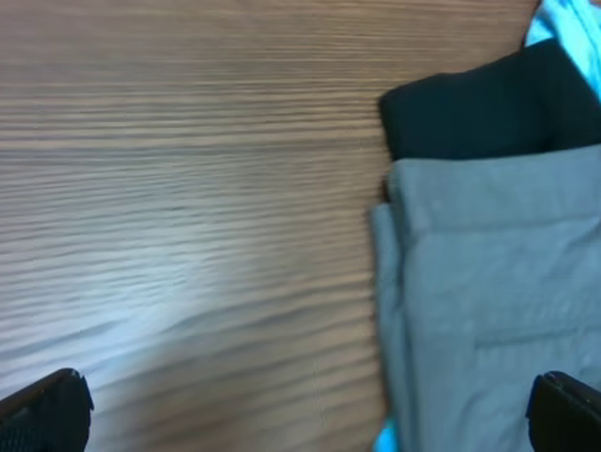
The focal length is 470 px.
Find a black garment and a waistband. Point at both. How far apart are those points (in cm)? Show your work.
Black garment: pixel (513, 108), depth ≈ 30.2 cm
Waistband: pixel (571, 183), depth ≈ 27.6 cm
Gap in the image plane ≈ 5.6 cm
Depth gap = 30.2 - 27.6 = 2.6 cm
Total distance = sqrt(gap in the image plane^2 + depth gap^2) = sqrt(5.6^2 + 2.6^2) = 6.2 cm
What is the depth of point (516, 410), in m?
0.24
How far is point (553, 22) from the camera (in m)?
0.33
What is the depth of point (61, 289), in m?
0.22
